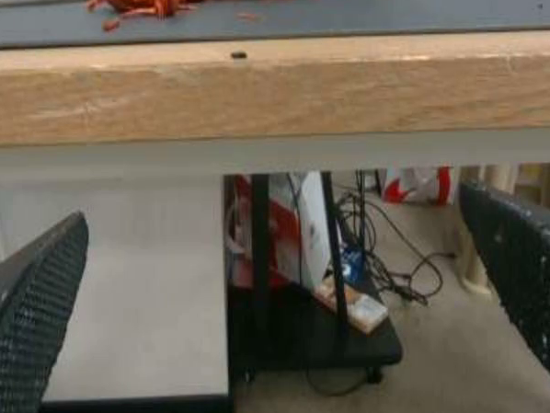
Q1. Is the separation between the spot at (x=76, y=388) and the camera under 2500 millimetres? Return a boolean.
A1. true

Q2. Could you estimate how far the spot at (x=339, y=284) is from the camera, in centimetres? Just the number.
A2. 114

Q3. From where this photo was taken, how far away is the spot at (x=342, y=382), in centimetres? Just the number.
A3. 118

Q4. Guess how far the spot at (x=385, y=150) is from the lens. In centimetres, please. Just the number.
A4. 17

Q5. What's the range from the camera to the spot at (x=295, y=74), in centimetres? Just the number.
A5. 16

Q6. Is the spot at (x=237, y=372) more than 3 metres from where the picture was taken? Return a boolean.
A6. false

